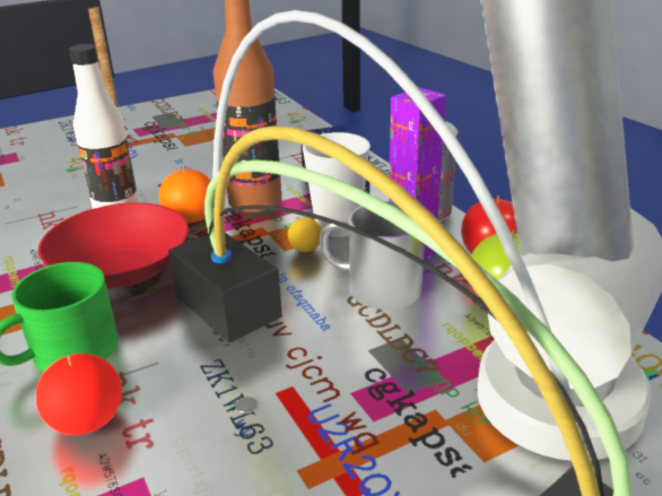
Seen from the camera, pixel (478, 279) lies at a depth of 378mm.
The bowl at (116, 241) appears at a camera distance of 872mm.
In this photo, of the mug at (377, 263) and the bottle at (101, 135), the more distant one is the bottle.
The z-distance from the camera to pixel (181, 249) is 743mm.
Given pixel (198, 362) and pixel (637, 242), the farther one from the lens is pixel (198, 362).
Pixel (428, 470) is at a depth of 560mm.
